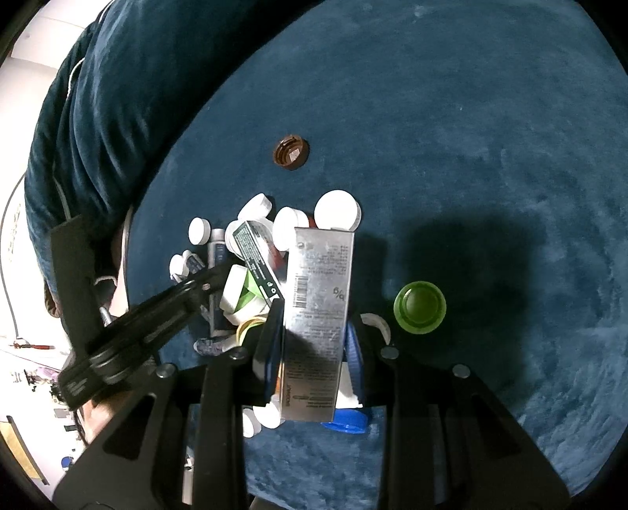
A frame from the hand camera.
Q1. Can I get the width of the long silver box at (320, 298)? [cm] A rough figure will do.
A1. 3 centimeters

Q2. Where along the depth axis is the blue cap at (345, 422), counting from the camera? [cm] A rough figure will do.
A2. 13 centimeters

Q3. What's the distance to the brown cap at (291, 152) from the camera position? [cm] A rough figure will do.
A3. 20 centimeters

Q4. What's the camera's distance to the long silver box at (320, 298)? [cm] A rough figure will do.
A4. 11 centimeters

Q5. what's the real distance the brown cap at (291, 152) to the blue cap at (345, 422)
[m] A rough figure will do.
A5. 0.21 meters

